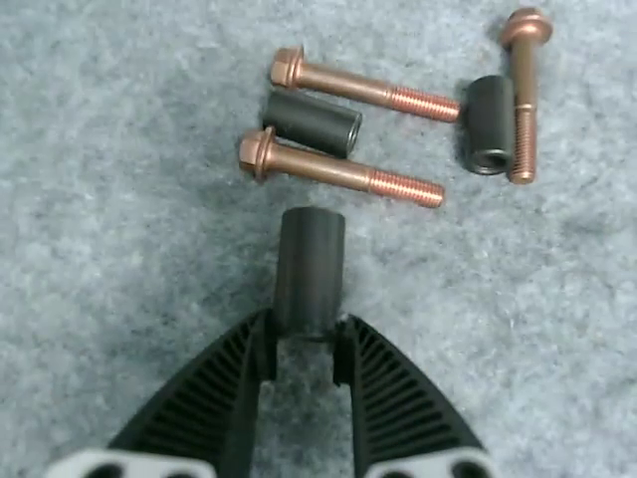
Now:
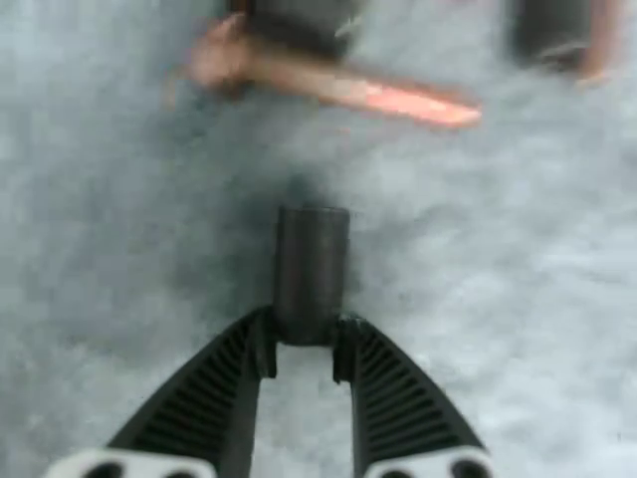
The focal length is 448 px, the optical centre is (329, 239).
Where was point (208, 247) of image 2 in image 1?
[233, 284]
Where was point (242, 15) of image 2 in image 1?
[272, 129]
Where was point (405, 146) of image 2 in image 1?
[391, 217]
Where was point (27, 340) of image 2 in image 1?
[66, 356]
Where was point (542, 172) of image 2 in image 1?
[496, 240]
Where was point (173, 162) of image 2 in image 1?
[214, 221]
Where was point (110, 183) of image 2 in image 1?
[163, 234]
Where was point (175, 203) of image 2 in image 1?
[211, 250]
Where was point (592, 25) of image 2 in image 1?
[518, 141]
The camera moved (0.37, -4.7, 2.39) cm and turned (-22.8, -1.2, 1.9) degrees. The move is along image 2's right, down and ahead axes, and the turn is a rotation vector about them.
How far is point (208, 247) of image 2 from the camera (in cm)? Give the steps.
Match in image 1: (233, 284)
Lens distortion: small
With the camera's turn undone = (233, 284) rotated by (22.8, 1.2, -1.9) degrees = (238, 105)
Shift in y = 105 - 247 = -142 px
Pixels from centre = 105 - 239 = -134 px
Depth = (focal length * move down - pixels from centre * move ahead) / shift = (448 * (-4.7) - (-134) * 2.39) / (-142) = (-2105.6 - (-320.26)) / (-142) = -1785.34 / (-142) = 12.6 cm
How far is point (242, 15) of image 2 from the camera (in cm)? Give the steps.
Match in image 1: (272, 129)
Lens distortion: small
With the camera's turn undone = (272, 129) rotated by (22.8, 1.2, -1.9) degrees = (263, -90)
Shift in y = -90 - 15 = -105 px
Pixels from centre = -90 - 239 = -329 px
Depth = (focal length * move down - pixels from centre * move ahead) / shift = (448 * (-4.7) - (-329) * 2.39) / (-105) = (-2105.6 - (-786.31)) / (-105) = -1319.29 / (-105) = 12.6 cm
